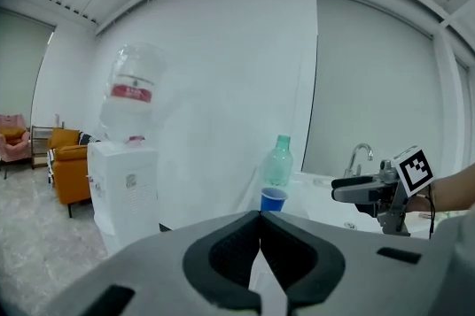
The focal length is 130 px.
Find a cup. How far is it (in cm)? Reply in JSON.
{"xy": [273, 201], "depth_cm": 31.8}
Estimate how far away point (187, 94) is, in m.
0.854
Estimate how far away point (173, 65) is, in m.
0.875
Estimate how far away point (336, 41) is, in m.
0.811
